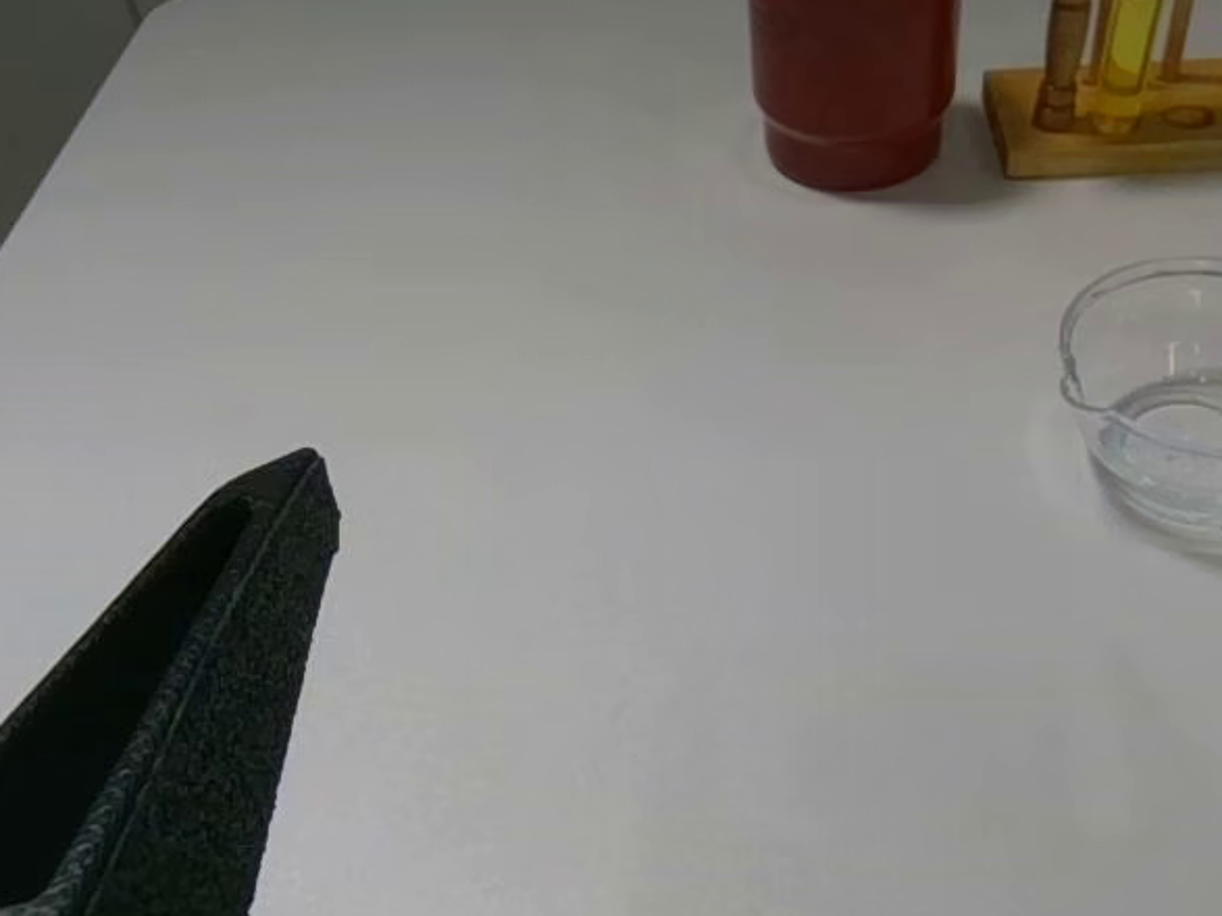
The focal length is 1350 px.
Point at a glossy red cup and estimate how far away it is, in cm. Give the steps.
Pixel: (858, 100)
Edges: (752, 42), (953, 27)
Span in pixels = sqrt((953 - 752)^2 + (42 - 27)^2) = 202 px
Physical span: about 7.2 cm
Depth = focal length * physical span / span in pixels = 1350 * 7.2 / 202 = 48.1 cm
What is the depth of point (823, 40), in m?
0.472
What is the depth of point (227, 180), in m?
0.540
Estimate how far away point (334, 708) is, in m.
0.352
